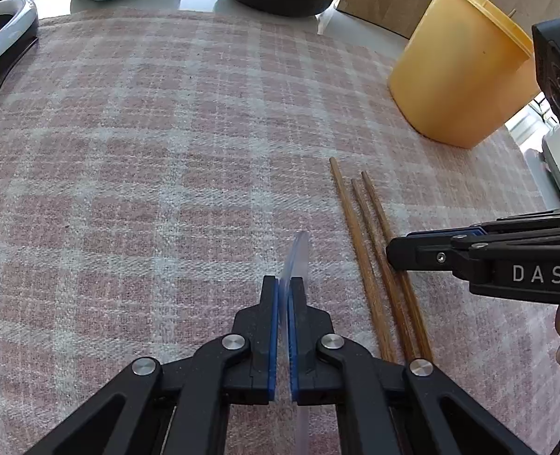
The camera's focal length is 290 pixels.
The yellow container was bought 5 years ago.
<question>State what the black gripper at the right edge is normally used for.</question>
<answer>It is used for gripping and picking up objects.</answer>
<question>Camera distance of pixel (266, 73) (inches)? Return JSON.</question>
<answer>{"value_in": 8.1}</answer>
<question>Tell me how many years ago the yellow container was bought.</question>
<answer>It was bought 5 years ago.</answer>
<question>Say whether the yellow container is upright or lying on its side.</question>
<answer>The yellow container is upright.</answer>
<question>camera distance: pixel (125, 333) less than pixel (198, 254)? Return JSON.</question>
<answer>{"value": true}</answer>
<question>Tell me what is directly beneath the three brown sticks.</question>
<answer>A checked cloth</answer>
